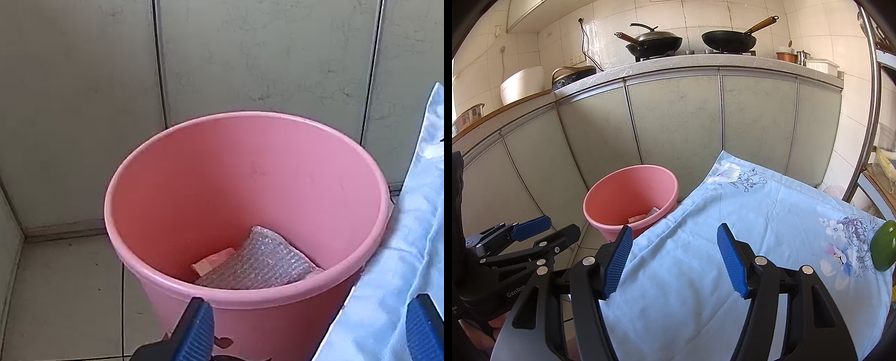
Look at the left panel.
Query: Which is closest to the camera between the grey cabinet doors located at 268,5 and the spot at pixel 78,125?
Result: The grey cabinet doors located at 268,5.
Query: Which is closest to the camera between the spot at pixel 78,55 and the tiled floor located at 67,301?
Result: The spot at pixel 78,55.
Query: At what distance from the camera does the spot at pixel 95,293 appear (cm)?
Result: 83.1 centimeters.
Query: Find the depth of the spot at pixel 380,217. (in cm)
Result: The spot at pixel 380,217 sits about 28.3 centimeters away.
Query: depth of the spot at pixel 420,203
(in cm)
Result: Estimated at 30.4 centimeters.
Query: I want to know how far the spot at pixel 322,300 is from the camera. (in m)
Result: 0.264 meters or so.
